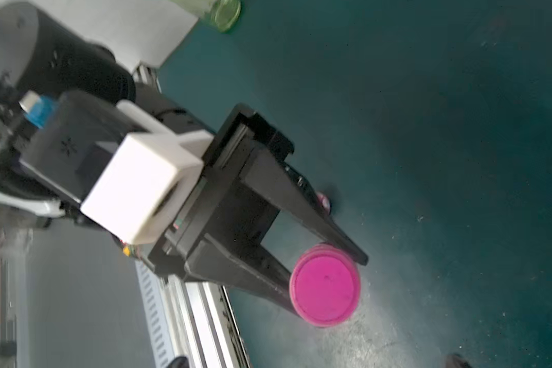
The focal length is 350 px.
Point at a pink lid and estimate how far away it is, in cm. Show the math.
Location: (324, 281)
Edges: (308, 321), (343, 252)
Size in pixels = sqrt((343 - 308)**2 + (321 - 252)**2) = 77 px
Physical size ~ 3.3 cm
Depth = focal length * physical size / size in pixels = 350 * 3.3 / 77 = 15.0 cm
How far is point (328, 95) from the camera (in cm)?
44.3
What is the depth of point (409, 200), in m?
0.36
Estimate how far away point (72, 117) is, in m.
0.13
